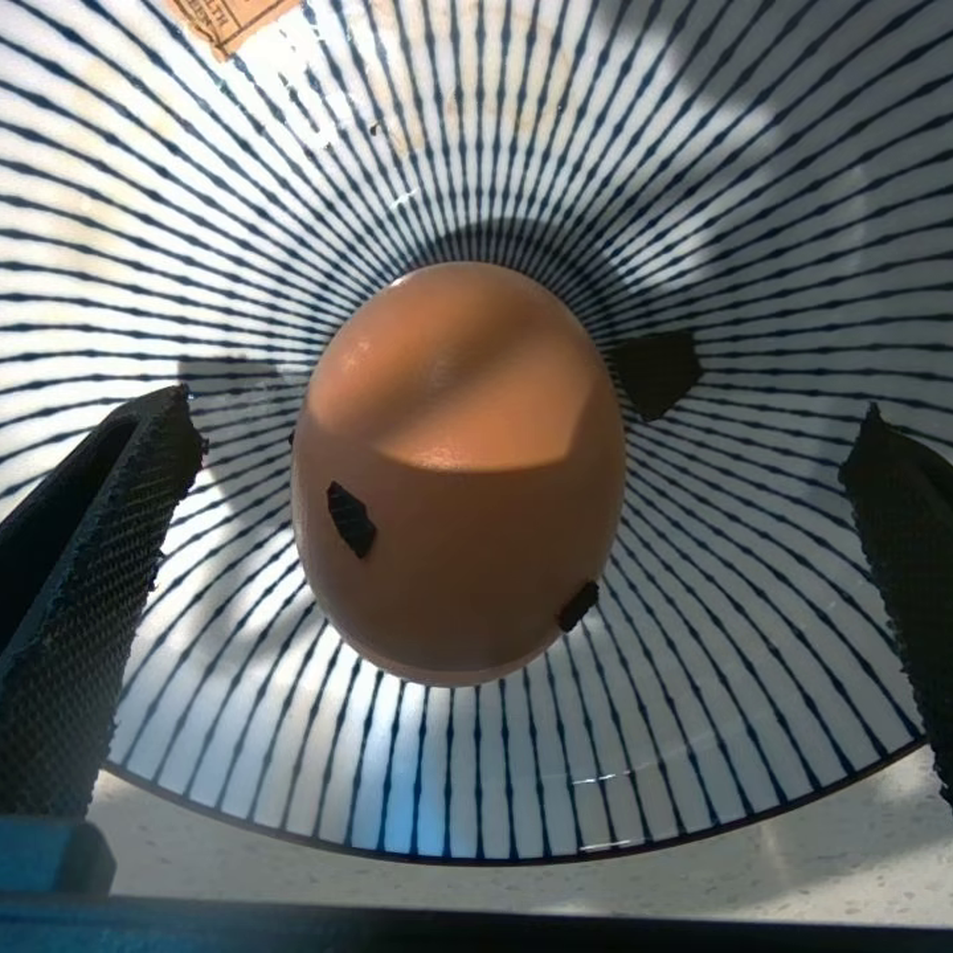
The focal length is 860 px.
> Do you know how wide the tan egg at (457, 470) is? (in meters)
About 0.042 m across.
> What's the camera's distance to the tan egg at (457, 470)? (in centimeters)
9.8 cm from the camera.
